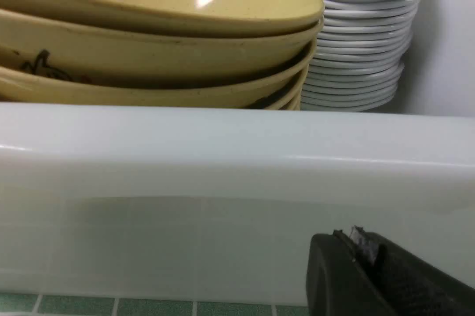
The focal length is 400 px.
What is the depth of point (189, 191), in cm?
13.9
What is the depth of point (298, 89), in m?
0.22
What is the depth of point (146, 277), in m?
0.22
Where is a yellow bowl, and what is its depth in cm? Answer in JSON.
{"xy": [63, 51], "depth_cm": 14.8}
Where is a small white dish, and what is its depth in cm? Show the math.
Pixel: (368, 95)
Edges: (314, 98), (393, 91)
Size in pixels = √((393 - 314)² + (98 - 91)²) = 79 px
Real size ≈ 7.7 cm
Depth = focal length · real size / size in pixels = 400 · 7.7 / 79 = 39.0 cm
